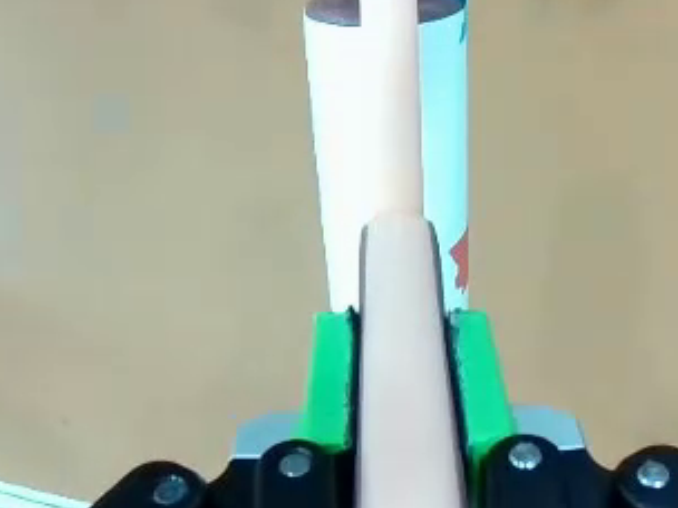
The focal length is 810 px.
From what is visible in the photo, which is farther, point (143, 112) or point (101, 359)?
point (101, 359)

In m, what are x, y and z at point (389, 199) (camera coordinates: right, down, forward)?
(0.011, -0.012, 0.178)

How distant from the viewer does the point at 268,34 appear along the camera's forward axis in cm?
42.3

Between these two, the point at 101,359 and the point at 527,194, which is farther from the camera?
the point at 101,359

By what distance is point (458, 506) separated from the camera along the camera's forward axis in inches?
4.49

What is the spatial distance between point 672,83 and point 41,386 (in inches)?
18.94

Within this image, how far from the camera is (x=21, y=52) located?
47.2 cm

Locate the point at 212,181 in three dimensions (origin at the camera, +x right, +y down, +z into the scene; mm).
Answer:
(-74, -42, 469)

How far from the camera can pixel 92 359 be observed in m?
0.552

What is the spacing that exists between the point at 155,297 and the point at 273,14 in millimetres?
201

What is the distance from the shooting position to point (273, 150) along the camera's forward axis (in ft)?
1.476

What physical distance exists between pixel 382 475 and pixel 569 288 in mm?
338

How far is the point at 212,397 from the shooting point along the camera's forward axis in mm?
534

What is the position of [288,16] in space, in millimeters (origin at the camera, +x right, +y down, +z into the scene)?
(-28, -125, 416)

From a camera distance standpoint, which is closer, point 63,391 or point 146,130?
point 146,130

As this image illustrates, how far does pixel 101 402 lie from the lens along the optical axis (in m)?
0.566

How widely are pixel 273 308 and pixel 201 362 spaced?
70mm

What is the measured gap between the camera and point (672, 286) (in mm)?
418

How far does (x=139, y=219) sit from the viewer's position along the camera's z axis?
1.619 ft

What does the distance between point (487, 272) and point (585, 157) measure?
0.282 feet

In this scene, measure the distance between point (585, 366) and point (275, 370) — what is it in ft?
0.629
